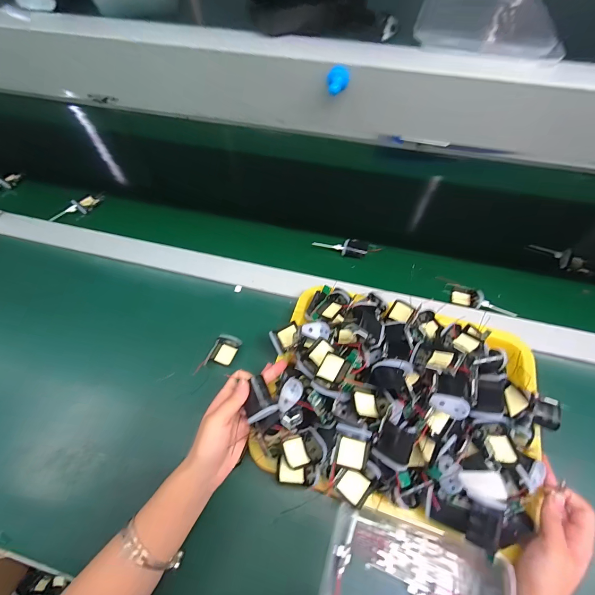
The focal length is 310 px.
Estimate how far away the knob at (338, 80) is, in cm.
26.9
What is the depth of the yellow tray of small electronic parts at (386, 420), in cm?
36.0
